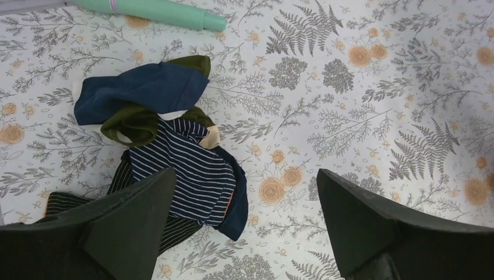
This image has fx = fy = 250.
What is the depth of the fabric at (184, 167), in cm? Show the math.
True span ≈ 13.1 cm
Edge pixels: (155, 138), (226, 209)
Span in pixels = √((226 − 155)² + (209 − 138)²) = 100 px
Distance = focal length × true span / span in pixels = 250 × 13.1 / 100 = 32.8 cm
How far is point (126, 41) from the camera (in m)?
0.402
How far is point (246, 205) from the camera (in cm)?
35.7
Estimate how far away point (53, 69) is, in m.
0.382
